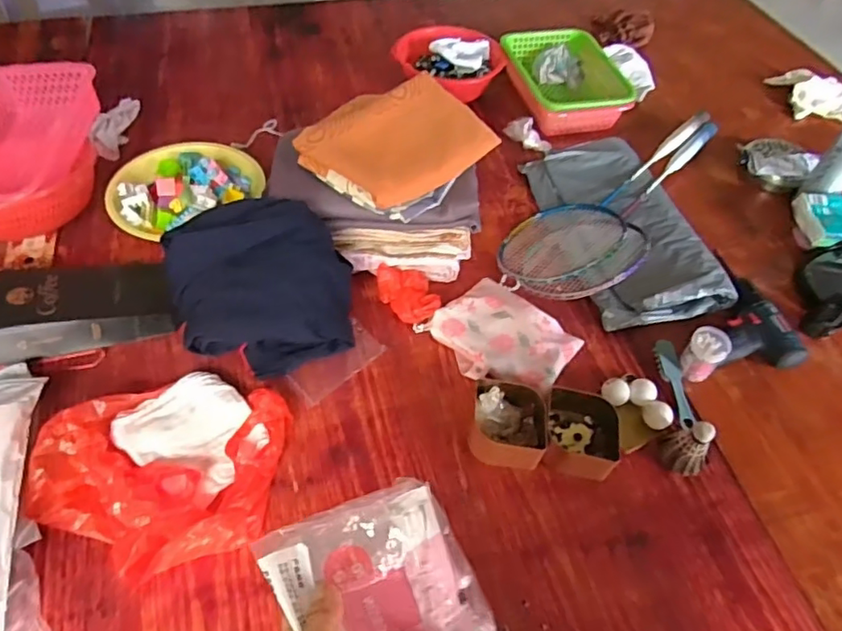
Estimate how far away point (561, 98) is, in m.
1.262
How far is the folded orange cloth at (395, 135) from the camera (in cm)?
92.9
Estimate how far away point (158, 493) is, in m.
0.702
